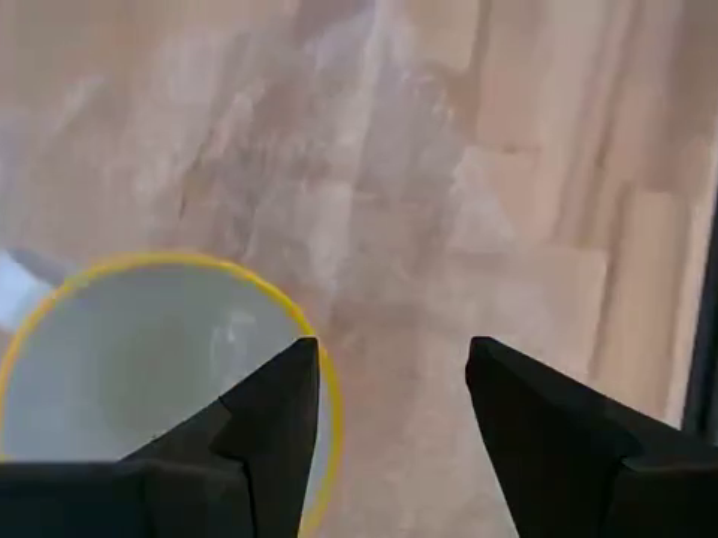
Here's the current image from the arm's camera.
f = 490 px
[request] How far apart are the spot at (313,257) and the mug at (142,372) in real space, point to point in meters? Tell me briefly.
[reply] ~0.093 m
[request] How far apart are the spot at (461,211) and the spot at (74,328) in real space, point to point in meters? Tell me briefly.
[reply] ~0.189 m
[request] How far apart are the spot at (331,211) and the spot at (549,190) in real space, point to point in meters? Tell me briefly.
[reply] ~0.114 m
